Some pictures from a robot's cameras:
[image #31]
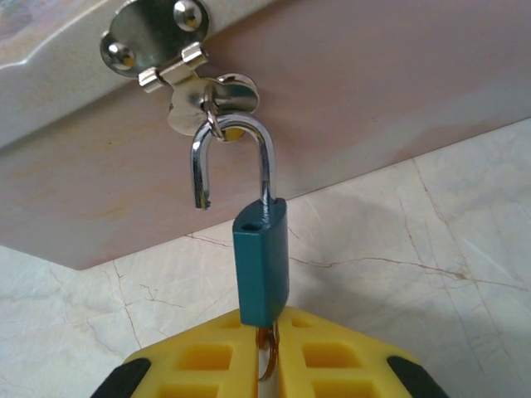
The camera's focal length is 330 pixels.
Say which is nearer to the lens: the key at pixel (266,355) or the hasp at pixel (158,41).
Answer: The hasp.
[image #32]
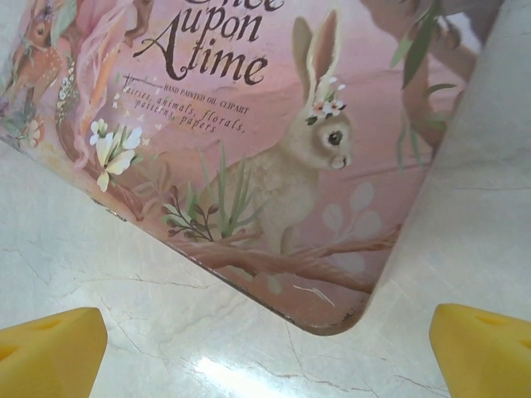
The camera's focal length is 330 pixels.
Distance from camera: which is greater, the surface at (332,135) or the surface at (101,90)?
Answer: The surface at (101,90).
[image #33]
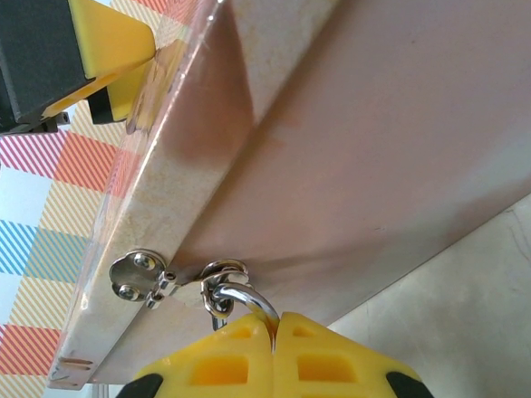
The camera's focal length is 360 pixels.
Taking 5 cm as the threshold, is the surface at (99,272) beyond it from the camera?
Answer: Yes.
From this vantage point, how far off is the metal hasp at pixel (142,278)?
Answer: 8.9 cm.
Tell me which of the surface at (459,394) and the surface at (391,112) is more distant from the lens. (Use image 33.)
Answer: The surface at (459,394).
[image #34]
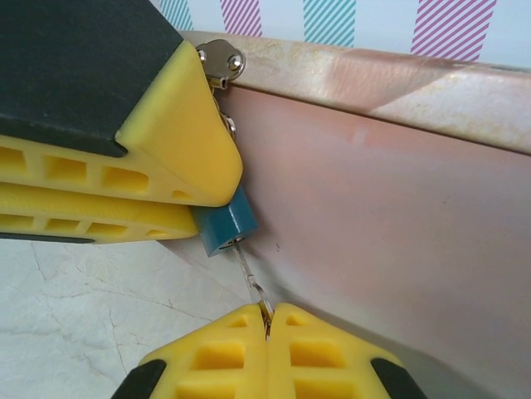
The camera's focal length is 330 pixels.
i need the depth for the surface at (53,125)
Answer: 5.5 cm.
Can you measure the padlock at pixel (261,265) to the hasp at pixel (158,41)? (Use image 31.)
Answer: 5.0 cm.
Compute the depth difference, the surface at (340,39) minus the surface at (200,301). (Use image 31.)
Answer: -4.9 cm.
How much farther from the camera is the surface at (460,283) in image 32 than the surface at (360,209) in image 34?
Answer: 6.8 cm.
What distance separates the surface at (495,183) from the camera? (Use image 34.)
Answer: 6.6 cm.
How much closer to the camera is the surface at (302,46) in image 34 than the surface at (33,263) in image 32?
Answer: 21.7 cm.
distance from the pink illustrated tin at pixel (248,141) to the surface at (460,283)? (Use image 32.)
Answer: 12.2 cm.
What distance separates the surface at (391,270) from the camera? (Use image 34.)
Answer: 8.0 cm.
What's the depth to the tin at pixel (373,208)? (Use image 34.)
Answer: 8.2 cm.
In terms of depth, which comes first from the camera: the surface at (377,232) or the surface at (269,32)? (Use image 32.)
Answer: The surface at (377,232).
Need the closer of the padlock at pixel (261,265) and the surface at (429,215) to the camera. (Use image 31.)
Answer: The padlock at pixel (261,265).
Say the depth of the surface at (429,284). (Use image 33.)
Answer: 10.3 cm.
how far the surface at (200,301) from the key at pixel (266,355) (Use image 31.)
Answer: 3.9 cm.
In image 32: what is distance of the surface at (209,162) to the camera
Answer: 12.1 cm.
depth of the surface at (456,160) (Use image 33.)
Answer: 7.4 cm.
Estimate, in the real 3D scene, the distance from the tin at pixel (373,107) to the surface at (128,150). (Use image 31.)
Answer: 6.9 cm.
